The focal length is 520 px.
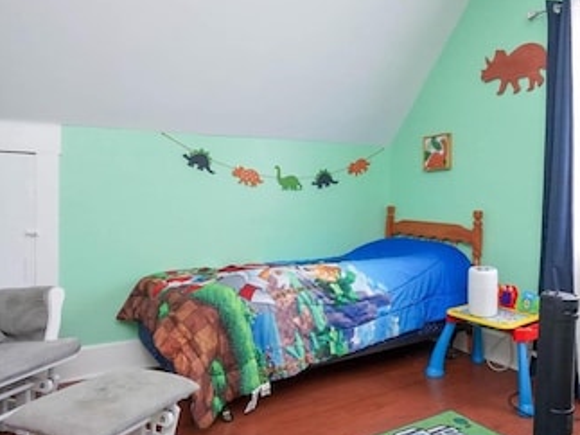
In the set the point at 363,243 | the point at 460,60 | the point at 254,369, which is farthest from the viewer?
the point at 363,243

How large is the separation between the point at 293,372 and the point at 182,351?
0.58m

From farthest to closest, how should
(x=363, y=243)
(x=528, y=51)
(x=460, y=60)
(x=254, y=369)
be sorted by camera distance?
(x=363, y=243)
(x=460, y=60)
(x=528, y=51)
(x=254, y=369)

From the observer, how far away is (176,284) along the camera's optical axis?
2.85m

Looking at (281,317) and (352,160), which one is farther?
(352,160)

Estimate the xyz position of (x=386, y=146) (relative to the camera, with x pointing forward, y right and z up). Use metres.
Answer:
(4.27, 0.82, 0.58)

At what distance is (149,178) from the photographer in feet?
11.0

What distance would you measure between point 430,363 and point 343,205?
146cm

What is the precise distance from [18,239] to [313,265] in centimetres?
161

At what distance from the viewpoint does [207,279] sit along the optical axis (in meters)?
2.88

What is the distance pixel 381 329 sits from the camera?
302cm

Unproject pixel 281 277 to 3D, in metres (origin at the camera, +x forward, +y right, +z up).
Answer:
(2.85, -0.04, -0.33)

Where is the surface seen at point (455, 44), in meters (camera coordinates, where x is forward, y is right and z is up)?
(3.65, 1.18, 1.22)

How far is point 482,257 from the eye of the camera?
3.35m

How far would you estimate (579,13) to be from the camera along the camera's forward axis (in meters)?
2.68

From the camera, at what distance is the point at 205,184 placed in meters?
3.53

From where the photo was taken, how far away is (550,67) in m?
2.86

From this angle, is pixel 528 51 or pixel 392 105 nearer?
pixel 528 51

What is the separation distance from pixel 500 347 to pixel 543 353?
130 centimetres

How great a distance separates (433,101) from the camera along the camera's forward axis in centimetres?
383

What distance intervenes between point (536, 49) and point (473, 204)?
40.3 inches

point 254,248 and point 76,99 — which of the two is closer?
point 76,99

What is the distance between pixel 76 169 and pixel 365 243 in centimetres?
214
